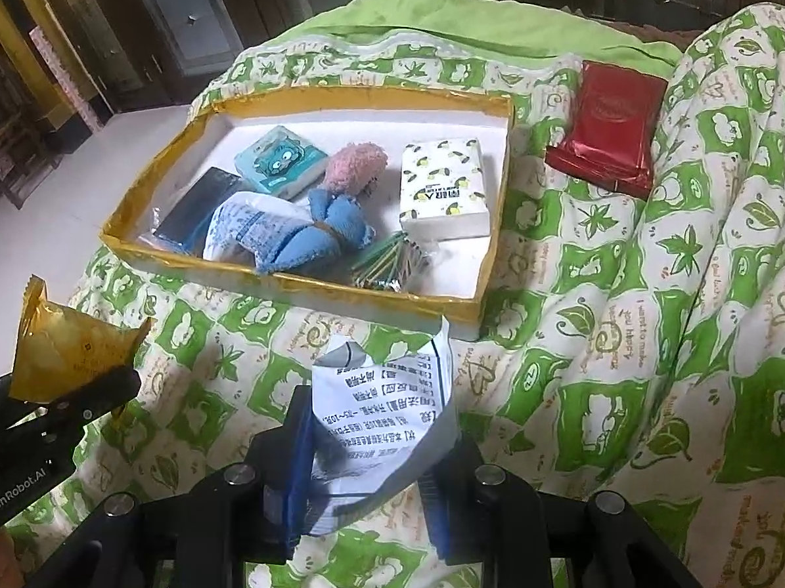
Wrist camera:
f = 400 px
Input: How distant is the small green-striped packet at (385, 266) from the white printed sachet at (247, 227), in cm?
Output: 9.4 cm
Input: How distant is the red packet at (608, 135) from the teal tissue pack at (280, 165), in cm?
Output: 25.2 cm
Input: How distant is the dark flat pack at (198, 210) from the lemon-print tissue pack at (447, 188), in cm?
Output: 18.2 cm
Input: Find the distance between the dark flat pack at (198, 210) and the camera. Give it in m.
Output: 0.284 m
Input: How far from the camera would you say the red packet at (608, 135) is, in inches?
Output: 9.1 in
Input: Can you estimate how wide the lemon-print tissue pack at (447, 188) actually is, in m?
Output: 0.053 m
